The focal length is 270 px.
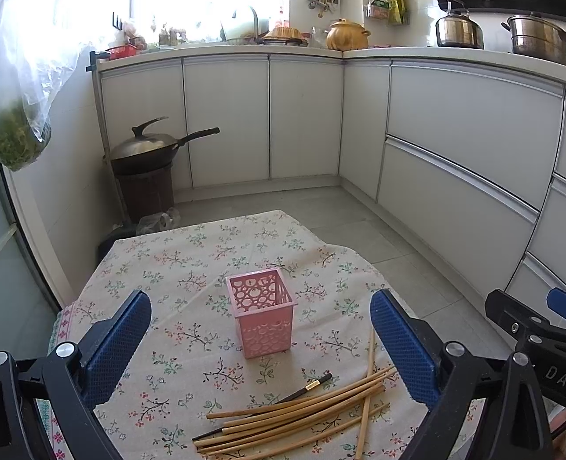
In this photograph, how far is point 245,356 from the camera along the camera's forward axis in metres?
0.347

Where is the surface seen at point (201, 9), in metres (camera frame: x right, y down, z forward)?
(-0.514, -1.461, 1.297)

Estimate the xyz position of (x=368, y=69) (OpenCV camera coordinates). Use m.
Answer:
(0.399, -0.713, 1.023)

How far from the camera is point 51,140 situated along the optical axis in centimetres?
53.6

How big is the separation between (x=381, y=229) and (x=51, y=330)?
121.7 centimetres

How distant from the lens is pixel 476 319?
69.0 centimetres

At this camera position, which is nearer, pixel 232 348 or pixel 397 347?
pixel 397 347

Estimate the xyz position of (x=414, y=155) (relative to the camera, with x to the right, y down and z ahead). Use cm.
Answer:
(49.3, -26.8, 90.1)

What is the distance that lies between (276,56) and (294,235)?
3.114ft

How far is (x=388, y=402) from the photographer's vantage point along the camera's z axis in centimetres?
28.6

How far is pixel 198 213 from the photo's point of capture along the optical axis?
125.5 centimetres

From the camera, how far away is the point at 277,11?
1.401 meters

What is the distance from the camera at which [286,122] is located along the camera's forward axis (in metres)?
1.273

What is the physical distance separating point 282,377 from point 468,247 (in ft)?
2.365

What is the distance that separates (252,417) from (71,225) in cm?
79.7

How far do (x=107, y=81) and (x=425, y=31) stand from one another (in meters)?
1.751

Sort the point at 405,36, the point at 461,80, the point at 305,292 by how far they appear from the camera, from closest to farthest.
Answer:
the point at 305,292 → the point at 461,80 → the point at 405,36

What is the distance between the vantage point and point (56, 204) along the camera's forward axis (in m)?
0.578

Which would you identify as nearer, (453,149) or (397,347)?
(397,347)

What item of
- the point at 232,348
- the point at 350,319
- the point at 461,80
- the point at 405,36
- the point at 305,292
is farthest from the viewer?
the point at 405,36

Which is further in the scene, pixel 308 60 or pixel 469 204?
pixel 308 60

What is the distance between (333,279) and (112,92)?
119.2 cm

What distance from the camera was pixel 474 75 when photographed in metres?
0.540
